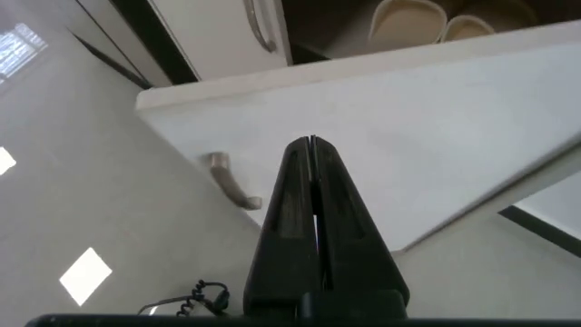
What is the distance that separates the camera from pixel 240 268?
89.8 centimetres

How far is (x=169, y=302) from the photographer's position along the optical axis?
0.915 meters

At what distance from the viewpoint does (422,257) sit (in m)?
0.805

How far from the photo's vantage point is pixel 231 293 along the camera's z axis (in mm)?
881

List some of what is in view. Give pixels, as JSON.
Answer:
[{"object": "door panel", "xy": [408, 154]}]

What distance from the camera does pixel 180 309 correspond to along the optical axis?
0.885m
